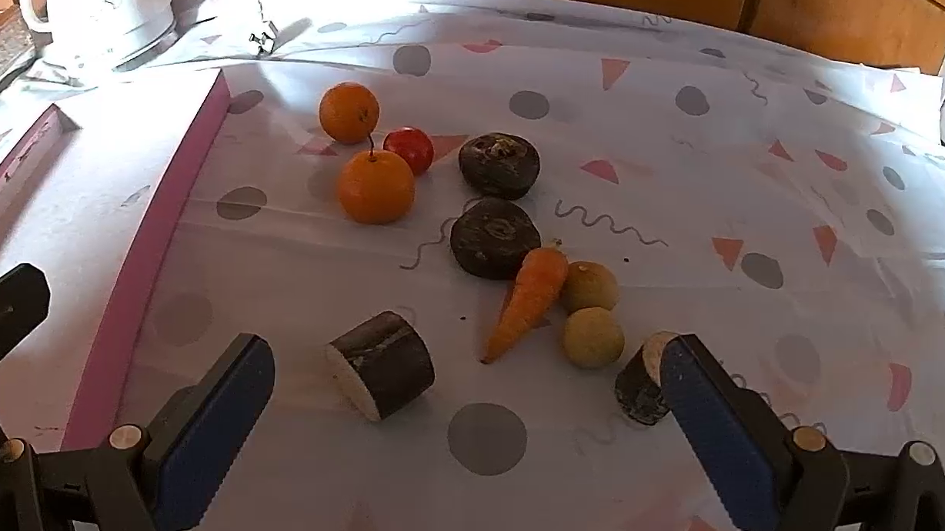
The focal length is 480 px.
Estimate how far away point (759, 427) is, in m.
0.07
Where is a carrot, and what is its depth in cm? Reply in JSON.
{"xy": [542, 275], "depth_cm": 20.2}
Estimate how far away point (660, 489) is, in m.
0.15
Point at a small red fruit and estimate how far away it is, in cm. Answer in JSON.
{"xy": [409, 143], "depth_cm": 27.6}
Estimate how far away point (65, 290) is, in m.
0.19
